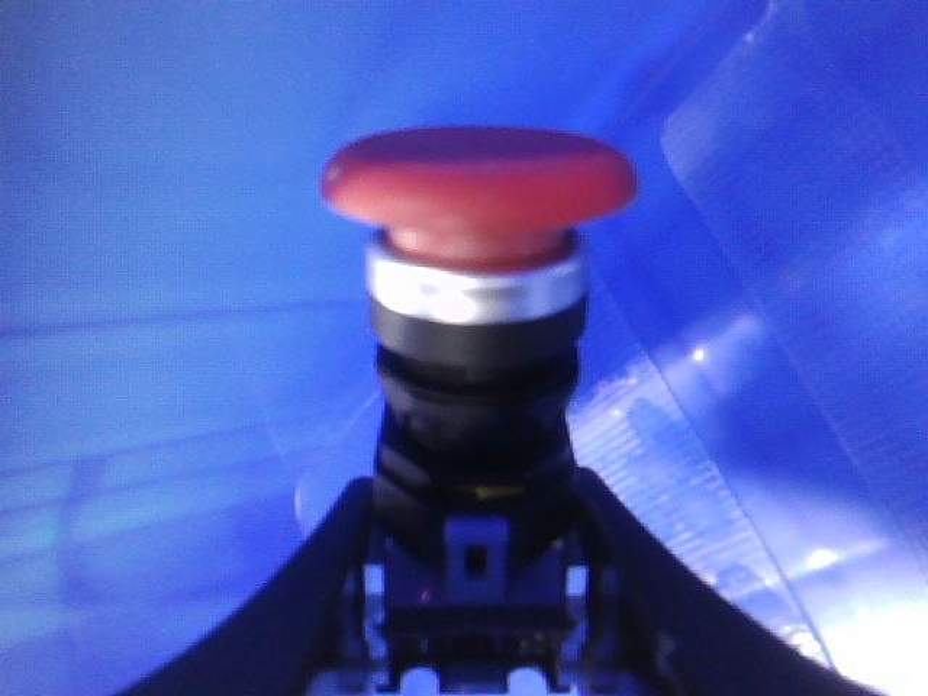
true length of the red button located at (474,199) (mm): 36
